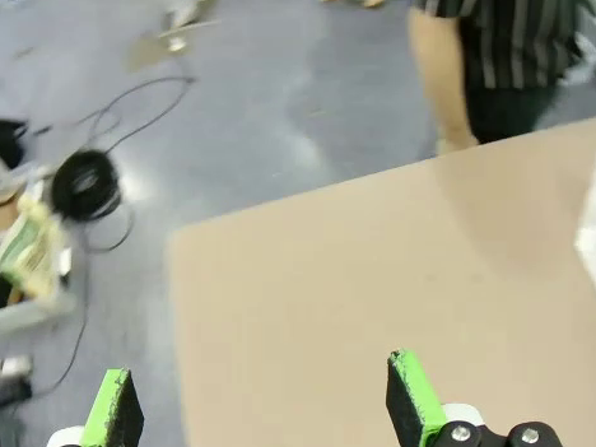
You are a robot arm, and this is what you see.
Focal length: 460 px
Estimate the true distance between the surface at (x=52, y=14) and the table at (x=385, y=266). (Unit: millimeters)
3653
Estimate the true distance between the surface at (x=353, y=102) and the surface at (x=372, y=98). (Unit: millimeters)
87
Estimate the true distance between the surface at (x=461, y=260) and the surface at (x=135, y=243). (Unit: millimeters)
1474
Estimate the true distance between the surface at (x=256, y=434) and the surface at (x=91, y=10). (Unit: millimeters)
3369
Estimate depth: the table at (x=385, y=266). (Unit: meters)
0.555
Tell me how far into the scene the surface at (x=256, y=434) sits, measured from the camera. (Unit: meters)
0.474
